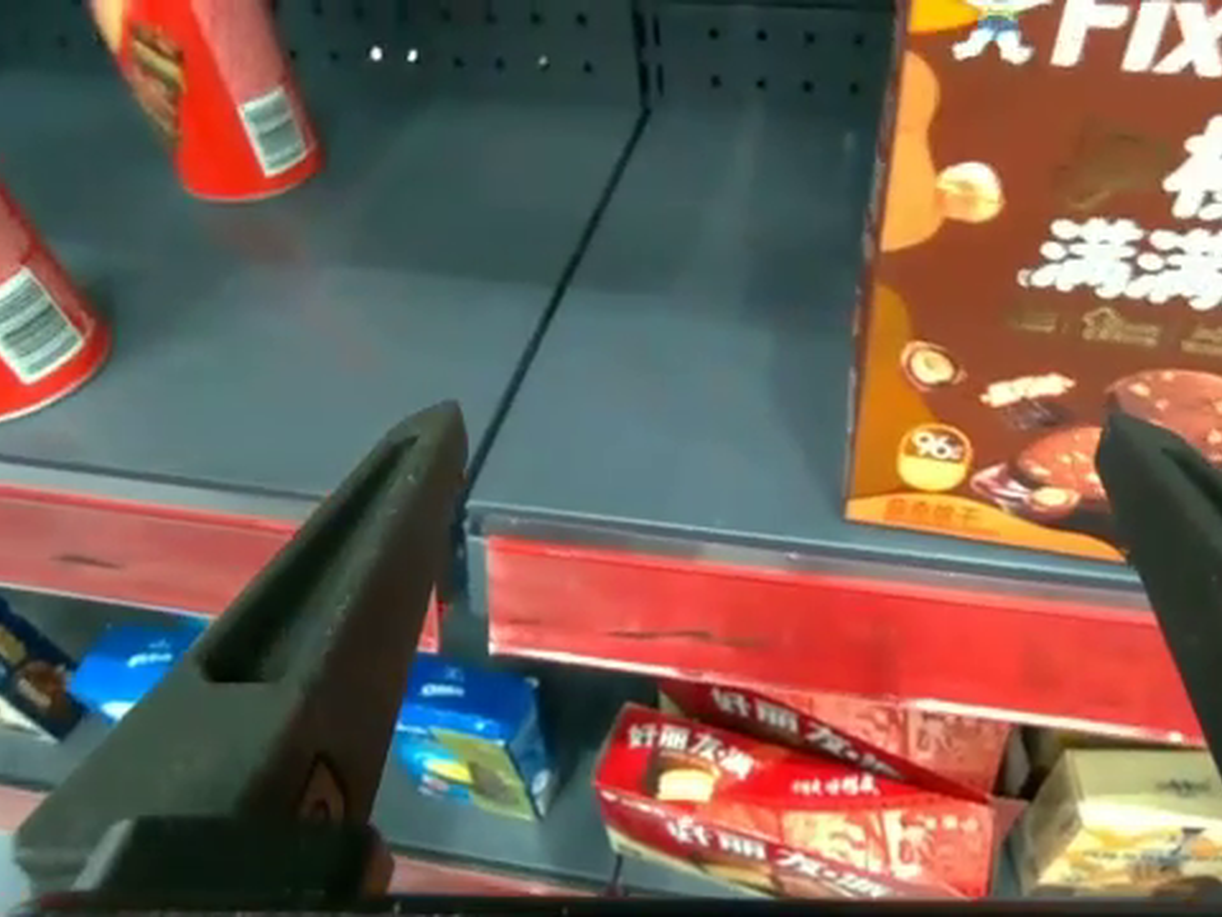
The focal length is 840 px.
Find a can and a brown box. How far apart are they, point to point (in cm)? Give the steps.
Can: at (192, 47), depth: about 34.8 cm
Brown box: at (1205, 240), depth: about 16.4 cm
Gap across the image: about 34.6 cm
Depth gap = 34.8 - 16.4 = 18.4 cm
Distance = sqrt(gap across the image^2 + depth gap^2) = sqrt(34.6^2 + 18.4^2) = 39.2 cm
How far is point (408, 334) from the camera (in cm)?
32.4
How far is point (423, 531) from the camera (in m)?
0.11
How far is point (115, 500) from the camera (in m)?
0.28
